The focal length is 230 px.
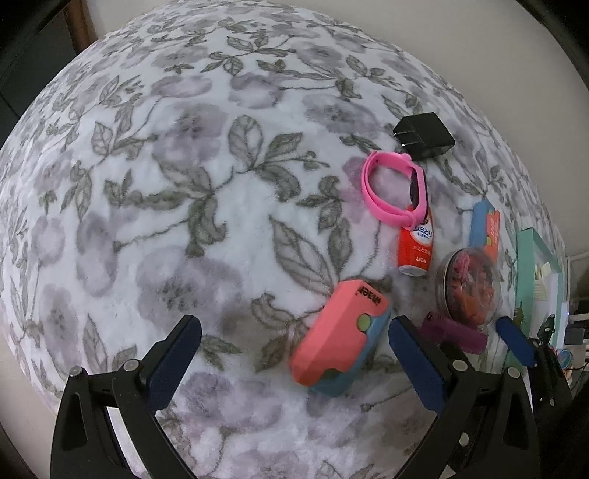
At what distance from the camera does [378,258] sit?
158 millimetres

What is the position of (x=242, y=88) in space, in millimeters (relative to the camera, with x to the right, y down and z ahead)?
(-49, -155, 169)

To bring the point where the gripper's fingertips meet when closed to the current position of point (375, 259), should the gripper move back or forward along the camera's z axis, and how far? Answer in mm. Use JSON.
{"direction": "forward", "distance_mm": 27}

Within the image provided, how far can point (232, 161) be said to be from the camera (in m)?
0.152

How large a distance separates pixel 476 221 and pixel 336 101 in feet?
0.609

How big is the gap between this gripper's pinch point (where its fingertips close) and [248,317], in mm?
29

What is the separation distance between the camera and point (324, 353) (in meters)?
0.118

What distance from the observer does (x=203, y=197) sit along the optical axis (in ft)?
0.473

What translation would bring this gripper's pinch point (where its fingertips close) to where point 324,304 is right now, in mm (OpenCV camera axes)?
(20, -1, 15)

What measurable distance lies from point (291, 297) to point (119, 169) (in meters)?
0.172

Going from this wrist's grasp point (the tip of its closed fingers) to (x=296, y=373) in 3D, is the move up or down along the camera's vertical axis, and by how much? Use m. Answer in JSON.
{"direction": "down", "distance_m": 0.034}

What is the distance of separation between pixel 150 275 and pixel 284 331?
97 millimetres

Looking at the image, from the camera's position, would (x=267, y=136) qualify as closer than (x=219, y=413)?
No

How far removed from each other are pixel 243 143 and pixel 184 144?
48 mm

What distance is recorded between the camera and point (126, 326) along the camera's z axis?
118mm

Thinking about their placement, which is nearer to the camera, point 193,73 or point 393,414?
point 393,414

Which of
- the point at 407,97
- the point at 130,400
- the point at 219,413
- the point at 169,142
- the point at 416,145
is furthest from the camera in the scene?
the point at 407,97

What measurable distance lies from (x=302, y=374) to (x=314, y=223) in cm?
9.7

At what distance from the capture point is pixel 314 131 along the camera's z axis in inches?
6.69

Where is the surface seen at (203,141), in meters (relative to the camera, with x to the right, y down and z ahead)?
(-0.070, -0.088, 0.151)

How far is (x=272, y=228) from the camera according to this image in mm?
149

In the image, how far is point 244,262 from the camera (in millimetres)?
141

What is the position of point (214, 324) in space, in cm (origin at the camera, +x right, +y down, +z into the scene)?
(-5.0, 4.4, 13.1)

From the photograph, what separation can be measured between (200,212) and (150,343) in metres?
0.096

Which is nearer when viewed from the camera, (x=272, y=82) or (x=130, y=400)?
(x=130, y=400)

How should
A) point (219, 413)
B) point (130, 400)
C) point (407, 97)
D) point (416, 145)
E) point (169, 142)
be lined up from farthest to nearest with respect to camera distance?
point (407, 97) > point (416, 145) > point (169, 142) > point (219, 413) > point (130, 400)

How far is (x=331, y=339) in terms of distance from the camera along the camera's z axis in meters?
0.121
